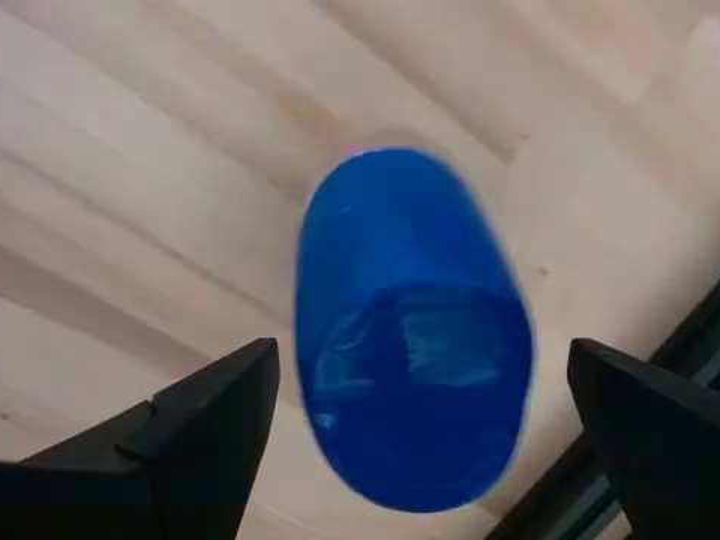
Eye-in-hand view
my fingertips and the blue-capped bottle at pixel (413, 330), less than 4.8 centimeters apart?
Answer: yes
